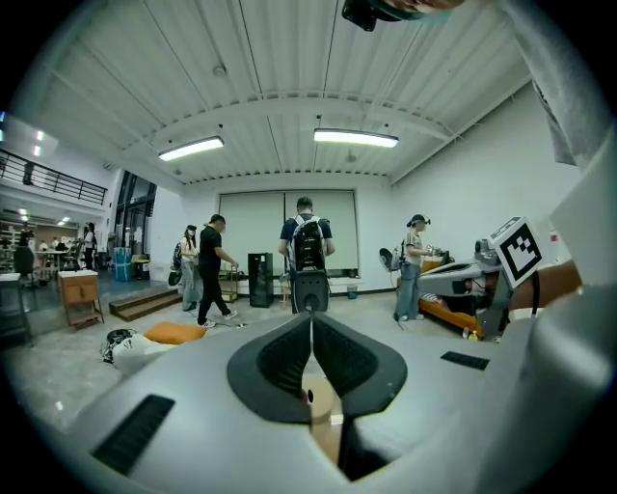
- Say which is nearer to the lens: point [251, 295] or point [281, 126].
- point [281, 126]
- In this picture, how far from the camera is point [331, 178]?
- 3.43 m
- Checking: how far is point [315, 148] from my camera right now?
- 2.47 m
